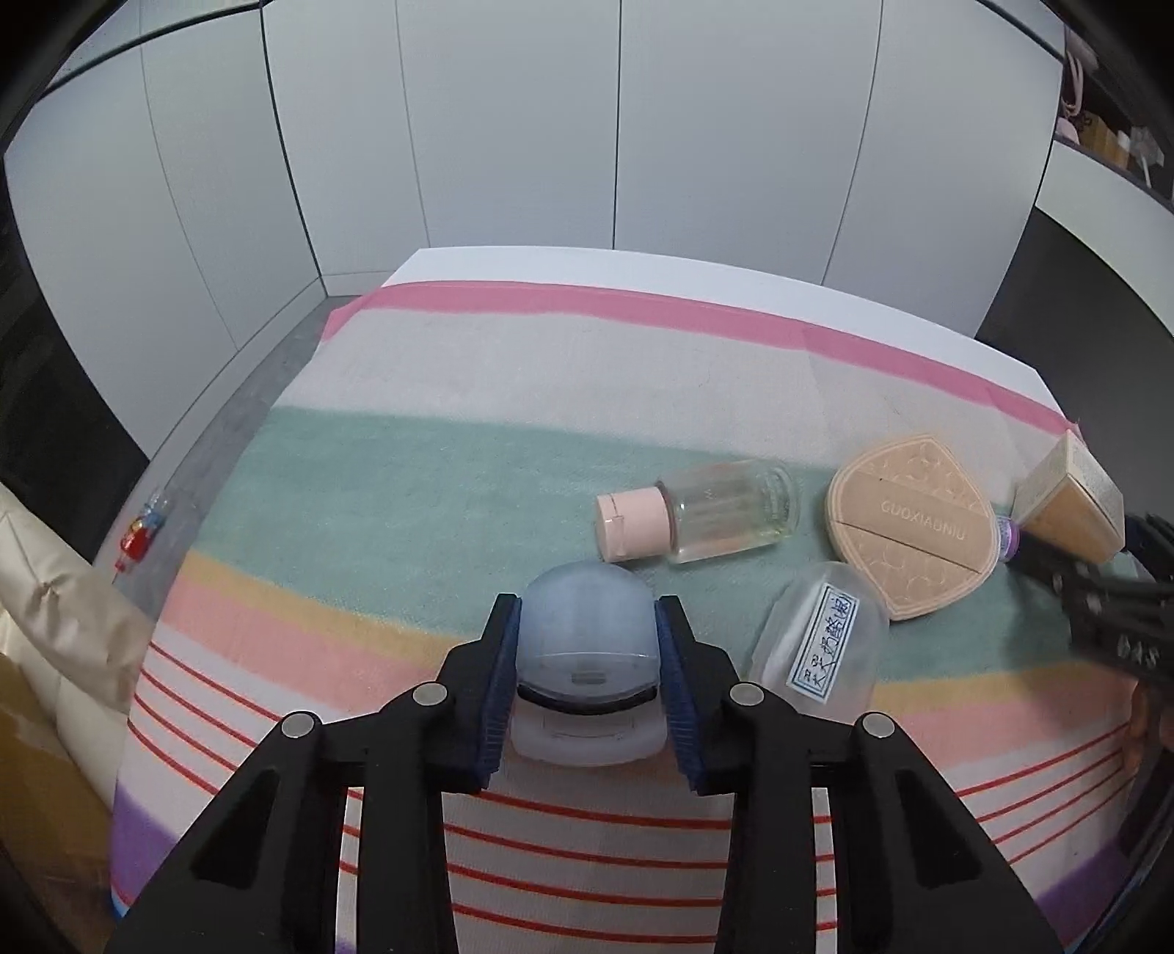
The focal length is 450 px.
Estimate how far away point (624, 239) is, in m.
0.860
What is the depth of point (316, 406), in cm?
18.1
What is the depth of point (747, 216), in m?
0.739
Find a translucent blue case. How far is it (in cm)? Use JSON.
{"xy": [585, 639], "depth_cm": 11.2}
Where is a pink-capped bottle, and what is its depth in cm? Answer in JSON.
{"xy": [705, 514], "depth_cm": 12.8}
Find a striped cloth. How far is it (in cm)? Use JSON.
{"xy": [441, 477], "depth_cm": 15.7}
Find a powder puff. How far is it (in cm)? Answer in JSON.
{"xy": [910, 528], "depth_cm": 11.9}
